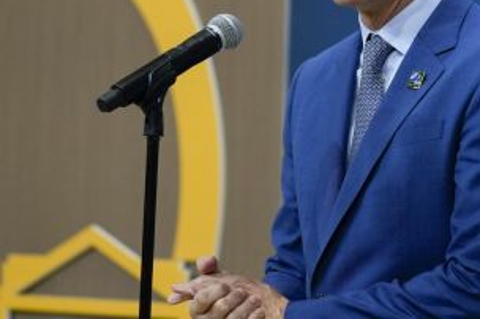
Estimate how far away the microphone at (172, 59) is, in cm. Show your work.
Edge pixels: (101, 111), (239, 19)
Real size across the view ≈ 28.0 cm
Size in pixels = sqrt((239 - 101)^2 + (111 - 19)^2) = 166 px
Focal length ≈ 2770 px
Distance from the camera = focal length * real size / size in pixels = 2770 * 28.0 / 166 = 467.2 cm
